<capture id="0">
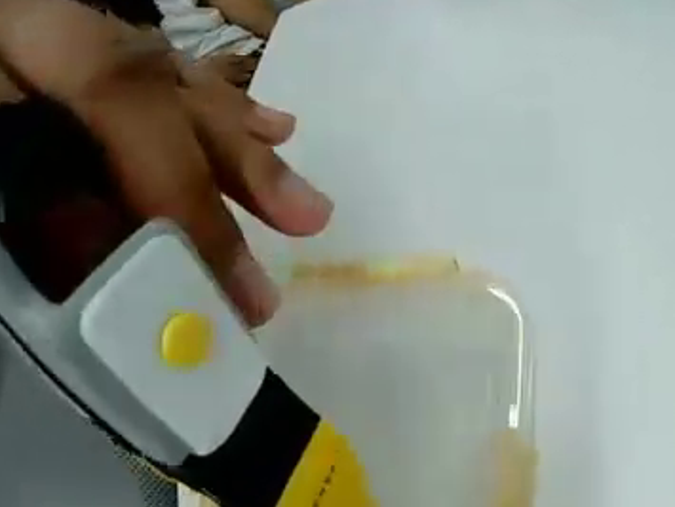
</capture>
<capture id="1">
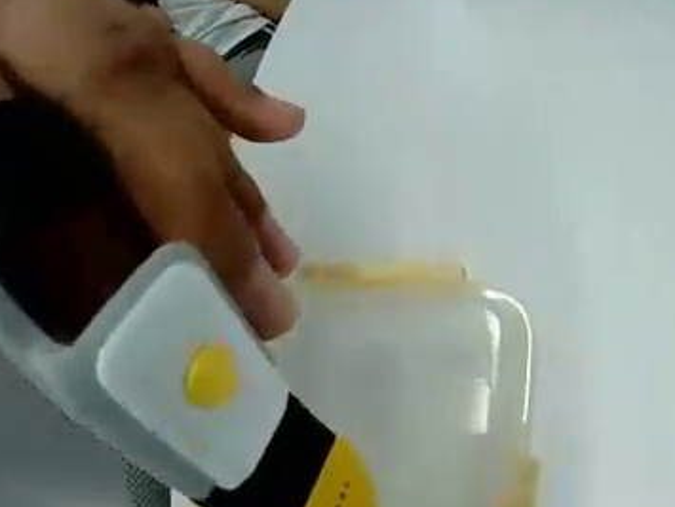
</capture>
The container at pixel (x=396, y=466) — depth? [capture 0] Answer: roughly 0.171 m
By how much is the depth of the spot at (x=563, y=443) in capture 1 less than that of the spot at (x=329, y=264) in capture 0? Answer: 0.095 m
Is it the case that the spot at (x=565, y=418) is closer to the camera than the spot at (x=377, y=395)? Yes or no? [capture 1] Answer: yes
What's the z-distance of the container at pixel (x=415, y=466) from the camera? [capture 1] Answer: roughly 0.169 m
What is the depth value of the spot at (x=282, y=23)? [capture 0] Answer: roughly 0.475 m
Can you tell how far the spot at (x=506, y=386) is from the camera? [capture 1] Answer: roughly 0.170 m
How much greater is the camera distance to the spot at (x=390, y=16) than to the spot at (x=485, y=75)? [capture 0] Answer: roughly 0.100 m
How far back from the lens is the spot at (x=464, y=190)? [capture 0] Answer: roughly 0.228 m
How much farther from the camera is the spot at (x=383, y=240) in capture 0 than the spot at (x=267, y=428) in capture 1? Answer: 0.180 m
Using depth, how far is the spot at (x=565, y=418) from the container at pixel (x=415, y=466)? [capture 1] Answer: roughly 0.077 m
